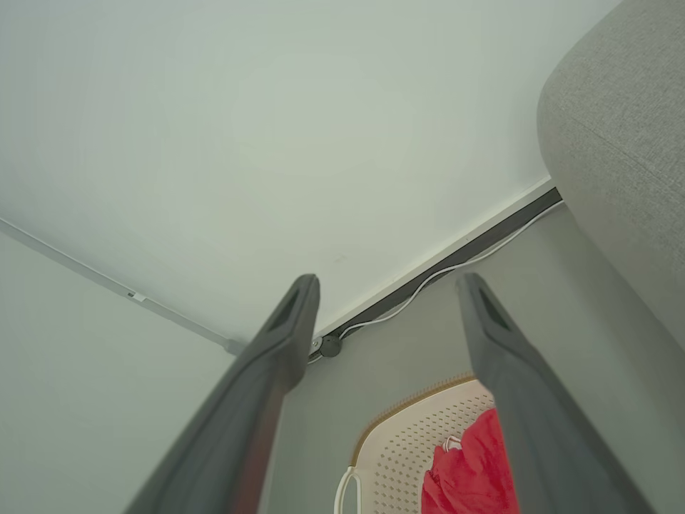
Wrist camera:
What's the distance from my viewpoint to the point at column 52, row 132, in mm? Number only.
609
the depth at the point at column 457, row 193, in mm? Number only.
634
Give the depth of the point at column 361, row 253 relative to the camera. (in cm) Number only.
73.4
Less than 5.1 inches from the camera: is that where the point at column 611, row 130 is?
No
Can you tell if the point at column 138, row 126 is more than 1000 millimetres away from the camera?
No
